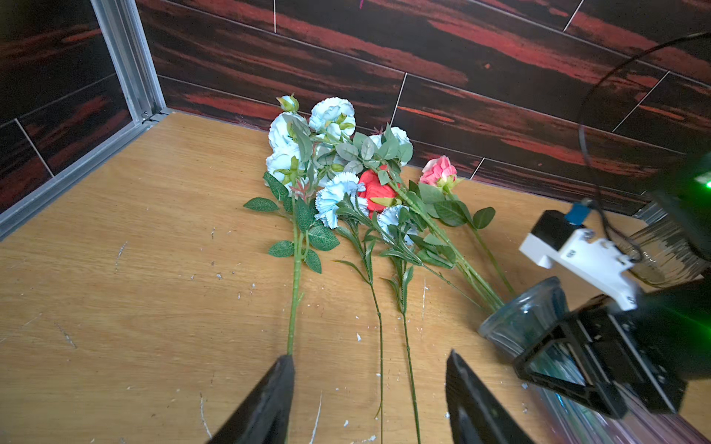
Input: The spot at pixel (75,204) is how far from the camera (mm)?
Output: Around 285 mm.
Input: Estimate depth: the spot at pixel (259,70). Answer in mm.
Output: Around 425 mm.
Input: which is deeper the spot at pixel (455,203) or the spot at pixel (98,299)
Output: The spot at pixel (455,203).
